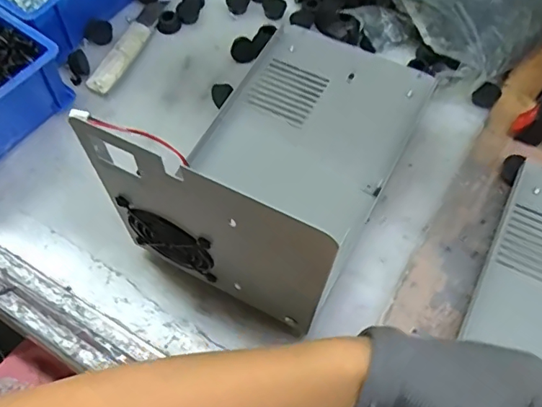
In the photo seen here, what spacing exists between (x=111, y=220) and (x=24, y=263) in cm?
7.8

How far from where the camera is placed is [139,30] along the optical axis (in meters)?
0.53

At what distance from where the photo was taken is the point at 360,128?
46.5 cm

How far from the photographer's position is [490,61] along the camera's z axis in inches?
18.02

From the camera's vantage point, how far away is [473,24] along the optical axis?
45.2 cm

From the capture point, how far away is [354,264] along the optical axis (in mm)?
411

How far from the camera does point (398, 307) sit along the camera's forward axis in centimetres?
39.2

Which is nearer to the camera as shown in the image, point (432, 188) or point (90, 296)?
point (90, 296)

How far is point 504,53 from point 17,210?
0.45 meters

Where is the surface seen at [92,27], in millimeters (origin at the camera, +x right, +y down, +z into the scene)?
(-188, -184, 533)

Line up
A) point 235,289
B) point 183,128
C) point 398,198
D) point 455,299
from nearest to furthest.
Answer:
point 235,289
point 455,299
point 398,198
point 183,128

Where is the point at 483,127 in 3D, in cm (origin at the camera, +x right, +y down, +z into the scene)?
(19.2, -6.8, 47.8)

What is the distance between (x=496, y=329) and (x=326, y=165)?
0.603 ft

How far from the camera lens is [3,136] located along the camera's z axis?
436 millimetres

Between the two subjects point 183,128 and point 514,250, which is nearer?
point 514,250

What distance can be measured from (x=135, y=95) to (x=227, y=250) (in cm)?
21.8

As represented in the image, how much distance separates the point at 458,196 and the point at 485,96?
105 mm

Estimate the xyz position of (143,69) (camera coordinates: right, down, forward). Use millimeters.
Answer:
(-127, -131, 503)

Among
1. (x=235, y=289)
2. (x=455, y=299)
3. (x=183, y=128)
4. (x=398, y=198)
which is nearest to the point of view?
(x=235, y=289)

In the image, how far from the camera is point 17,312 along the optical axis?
38.2 centimetres

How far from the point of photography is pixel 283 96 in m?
0.47

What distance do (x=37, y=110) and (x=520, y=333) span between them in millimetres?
440

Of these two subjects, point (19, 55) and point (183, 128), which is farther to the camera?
point (183, 128)
